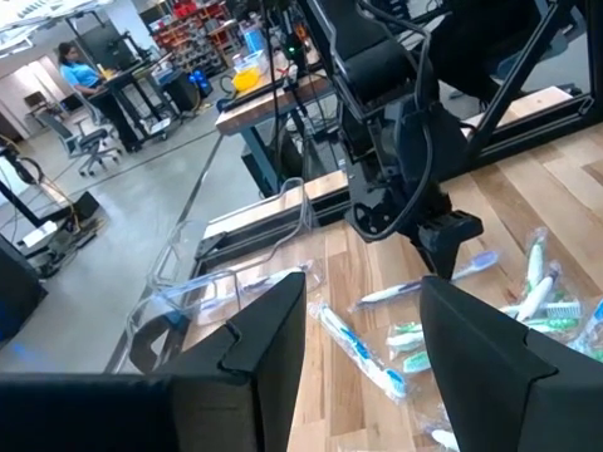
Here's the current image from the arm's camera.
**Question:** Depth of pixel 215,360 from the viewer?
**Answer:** Roughly 6.4cm.

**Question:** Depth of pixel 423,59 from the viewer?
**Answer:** Roughly 37.3cm.

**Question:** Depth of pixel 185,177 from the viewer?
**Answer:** Roughly 429.2cm.

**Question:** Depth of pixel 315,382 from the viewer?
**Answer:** Roughly 47.1cm.

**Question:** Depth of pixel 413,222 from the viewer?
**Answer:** Roughly 43.7cm.

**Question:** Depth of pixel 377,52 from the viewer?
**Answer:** Roughly 40.4cm.

